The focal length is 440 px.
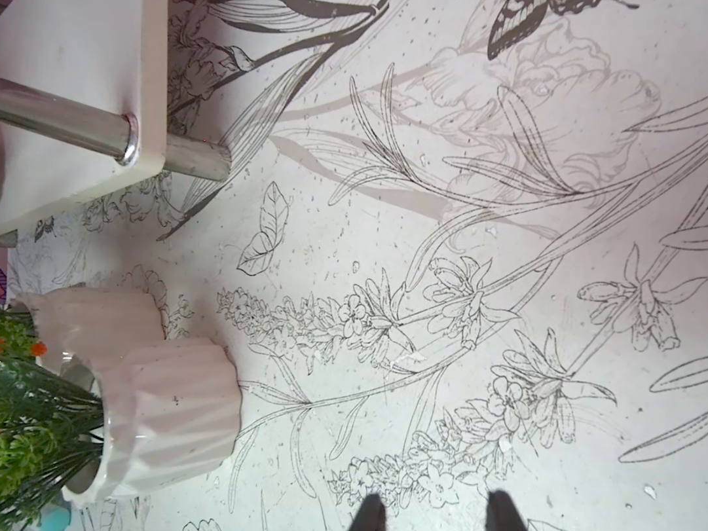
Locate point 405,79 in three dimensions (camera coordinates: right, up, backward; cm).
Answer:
(3.0, 9.5, -24.3)

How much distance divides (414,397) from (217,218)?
20.8 centimetres

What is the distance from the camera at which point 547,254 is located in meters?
0.18

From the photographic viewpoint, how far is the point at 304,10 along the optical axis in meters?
0.30

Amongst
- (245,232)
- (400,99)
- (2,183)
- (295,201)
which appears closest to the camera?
(400,99)

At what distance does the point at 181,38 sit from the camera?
0.41 m

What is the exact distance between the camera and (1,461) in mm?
235

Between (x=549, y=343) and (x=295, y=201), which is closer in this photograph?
(x=549, y=343)

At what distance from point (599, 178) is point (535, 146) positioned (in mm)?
33

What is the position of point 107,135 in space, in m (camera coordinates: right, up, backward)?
(-0.140, 0.071, -0.291)

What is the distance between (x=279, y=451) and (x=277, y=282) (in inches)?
4.02

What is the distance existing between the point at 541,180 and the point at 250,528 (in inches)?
11.09

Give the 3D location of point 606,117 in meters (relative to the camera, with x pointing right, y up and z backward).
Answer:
(0.105, 0.058, -0.169)

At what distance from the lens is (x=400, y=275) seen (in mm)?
238

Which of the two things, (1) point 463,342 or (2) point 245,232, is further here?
(2) point 245,232

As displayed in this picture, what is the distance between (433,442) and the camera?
219 millimetres

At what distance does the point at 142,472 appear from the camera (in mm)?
288

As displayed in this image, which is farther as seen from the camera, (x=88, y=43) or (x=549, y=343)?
(x=88, y=43)

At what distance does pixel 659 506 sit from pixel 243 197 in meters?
0.30

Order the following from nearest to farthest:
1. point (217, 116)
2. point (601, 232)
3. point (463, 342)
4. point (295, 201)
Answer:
point (601, 232) < point (463, 342) < point (295, 201) < point (217, 116)

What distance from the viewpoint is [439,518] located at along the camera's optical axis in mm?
214

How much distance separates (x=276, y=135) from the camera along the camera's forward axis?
315 millimetres

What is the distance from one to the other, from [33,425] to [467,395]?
8.80 inches
